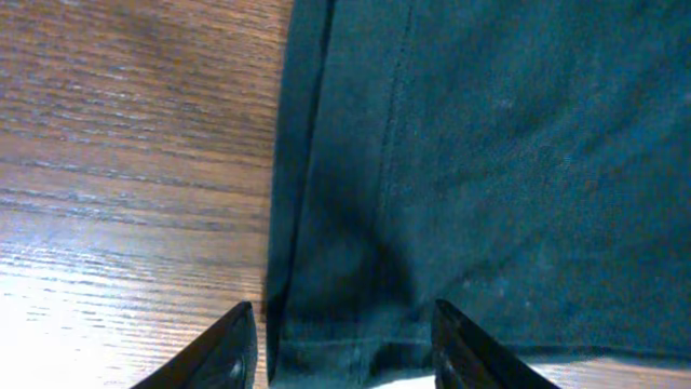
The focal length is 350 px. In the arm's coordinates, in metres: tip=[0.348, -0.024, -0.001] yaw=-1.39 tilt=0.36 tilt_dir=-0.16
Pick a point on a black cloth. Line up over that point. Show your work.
Black cloth: pixel (483, 168)
Going straight down, the gripper lands at: (338, 301)
Gap right in the picture ≈ 0.045 m
Gap up in the picture ≈ 0.041 m
Picture right, in the arm's axes = (cos(yaw), sin(yaw)) = (cos(-1.39), sin(-1.39)) = (0.180, -0.984)
Picture up, in the arm's axes = (-sin(yaw), cos(yaw)) = (0.984, 0.180)
Move = gap right * picture right + gap up * picture up = 0.045 * (0.180, -0.984) + 0.041 * (0.984, 0.180) = (0.048, -0.037) m
Target = tip + move = (0.348, -0.024) + (0.048, -0.037) = (0.396, -0.061) m
Distance to move = sqrt(0.048^2 + (-0.037)^2) = 0.061 m
Lined up before moving (within 0.02 m)? 0.061 >= 0.02, so no
